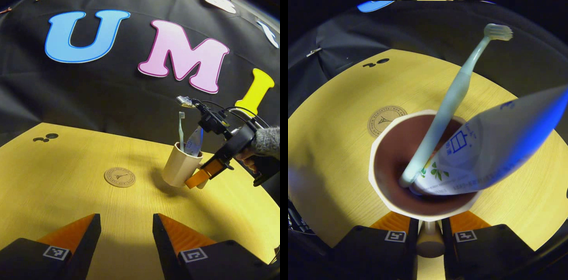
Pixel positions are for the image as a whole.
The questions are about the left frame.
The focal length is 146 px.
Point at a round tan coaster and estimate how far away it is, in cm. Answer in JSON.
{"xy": [120, 177], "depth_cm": 41.0}
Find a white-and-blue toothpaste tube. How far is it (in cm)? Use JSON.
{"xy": [194, 142], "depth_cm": 33.1}
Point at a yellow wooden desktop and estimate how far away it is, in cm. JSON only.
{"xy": [29, 188], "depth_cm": 28.2}
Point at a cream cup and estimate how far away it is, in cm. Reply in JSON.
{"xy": [180, 166], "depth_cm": 34.0}
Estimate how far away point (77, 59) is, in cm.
43.0
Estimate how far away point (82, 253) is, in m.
0.074
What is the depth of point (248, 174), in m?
0.600
